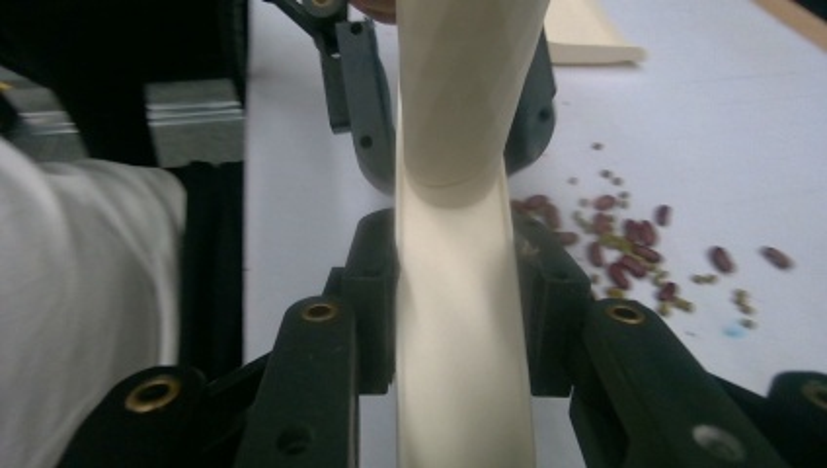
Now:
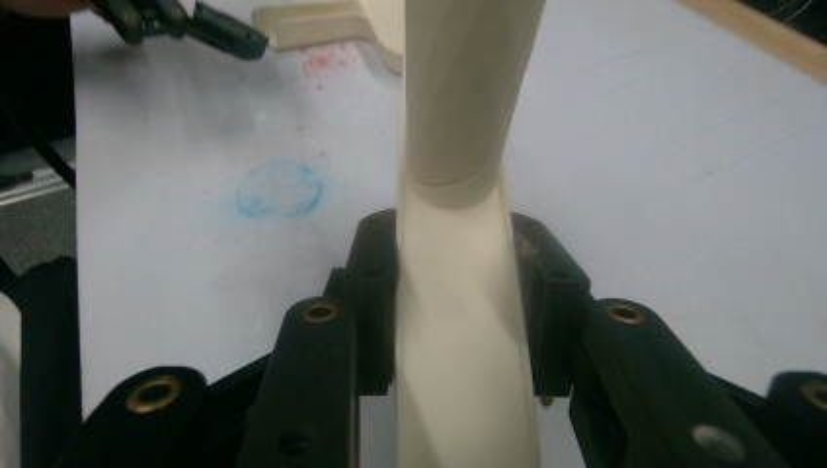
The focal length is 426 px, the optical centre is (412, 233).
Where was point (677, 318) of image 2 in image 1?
[755, 300]
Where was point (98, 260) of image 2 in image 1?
[264, 148]
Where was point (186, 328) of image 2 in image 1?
[329, 211]
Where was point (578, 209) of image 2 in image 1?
[675, 195]
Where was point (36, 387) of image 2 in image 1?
[193, 239]
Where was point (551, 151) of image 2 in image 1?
[656, 143]
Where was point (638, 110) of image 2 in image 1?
[748, 126]
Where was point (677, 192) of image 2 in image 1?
[774, 200]
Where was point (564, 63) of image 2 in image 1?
[681, 74]
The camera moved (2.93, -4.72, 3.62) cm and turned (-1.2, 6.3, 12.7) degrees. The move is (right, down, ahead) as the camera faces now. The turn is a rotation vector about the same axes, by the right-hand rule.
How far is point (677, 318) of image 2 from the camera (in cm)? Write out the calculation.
Same point in image 1: (755, 300)
Lens distortion: small
With the camera's turn undone = (755, 300) rotated by (1.2, -6.3, -12.7) degrees = (688, 220)
Parallax in y = 220 − 318 = -98 px
Pixels from centre = 220 − 233 = -13 px
Depth = (focal length × move down − pixels from centre × move ahead) ÷ parallax = (426 × (-4.72) − (-13) × 3.62) ÷ (-98) = (-2010.72 − (-47.06)) ÷ (-98) = -1963.66 ÷ (-98) = 20.0 cm
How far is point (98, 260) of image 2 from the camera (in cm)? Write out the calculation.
Same point in image 1: (264, 148)
Lens distortion: small
With the camera's turn undone = (264, 148) rotated by (1.2, -6.3, -12.7) degrees = (192, 176)
Parallax in x = 192 − 98 = 94 px
Pixels from centre = 192 − 412 = -220 px
Depth = (focal length × move right − pixels from centre × move ahead) ÷ parallax = (426 × 2.93 − (-220) × 3.62) ÷ 94 = (1248.18 − (-796.4)) ÷ 94 = 2044.58 ÷ 94 = 21.8 cm
